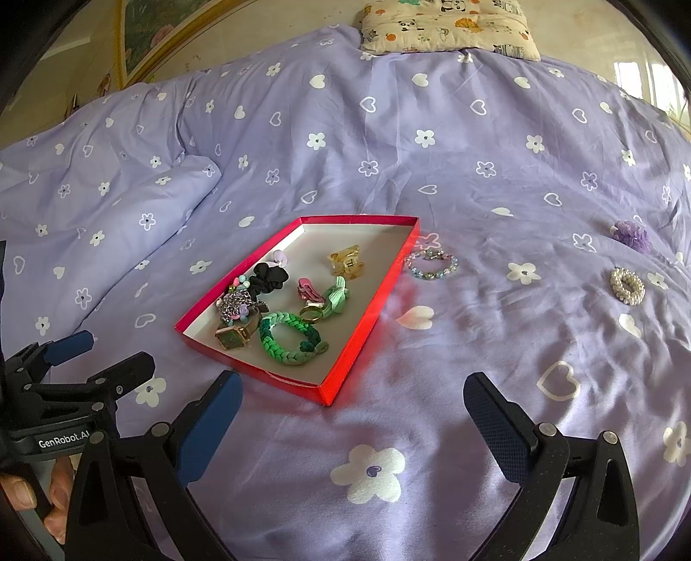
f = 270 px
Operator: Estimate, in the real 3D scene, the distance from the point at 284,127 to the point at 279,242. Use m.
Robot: Estimated: 0.343m.
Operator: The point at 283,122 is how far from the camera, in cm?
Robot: Approximately 52.5cm.
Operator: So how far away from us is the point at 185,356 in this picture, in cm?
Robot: 24.7cm or so.
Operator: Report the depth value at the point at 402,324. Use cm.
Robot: Maybe 23.4cm.
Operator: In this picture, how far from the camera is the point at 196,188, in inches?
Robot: Estimated at 23.7in.
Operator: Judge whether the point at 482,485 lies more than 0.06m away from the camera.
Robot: Yes.
